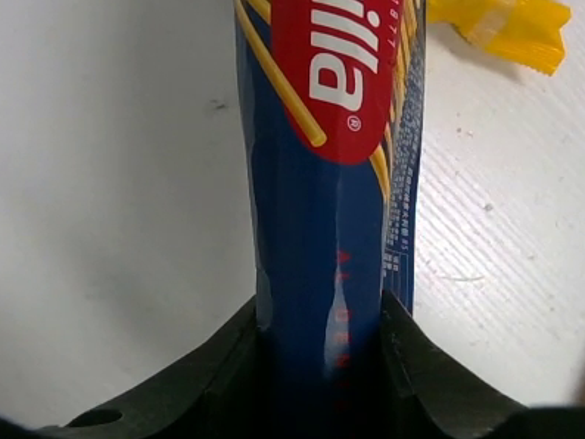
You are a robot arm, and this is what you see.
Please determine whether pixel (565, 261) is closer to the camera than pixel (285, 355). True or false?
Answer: false
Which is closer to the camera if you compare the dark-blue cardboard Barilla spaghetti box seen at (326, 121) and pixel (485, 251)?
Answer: the dark-blue cardboard Barilla spaghetti box seen at (326, 121)
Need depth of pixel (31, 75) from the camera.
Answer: 8.8in
